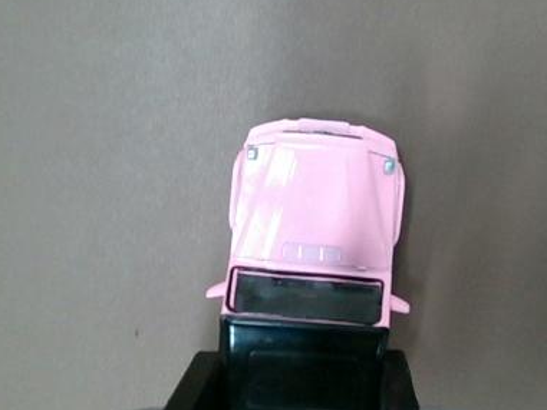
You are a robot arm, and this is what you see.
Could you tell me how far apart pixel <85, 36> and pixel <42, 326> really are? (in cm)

The distance is about 9.8 cm.

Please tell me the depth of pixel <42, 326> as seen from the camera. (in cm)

I'd say 19.9 cm.

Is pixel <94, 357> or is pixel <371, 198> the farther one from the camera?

pixel <94, 357>

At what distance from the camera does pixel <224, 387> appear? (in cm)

Close to 14.7 cm.

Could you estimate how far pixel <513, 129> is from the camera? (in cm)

About 17.3 cm from the camera.

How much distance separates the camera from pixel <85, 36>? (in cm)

Looks like 18.4 cm.

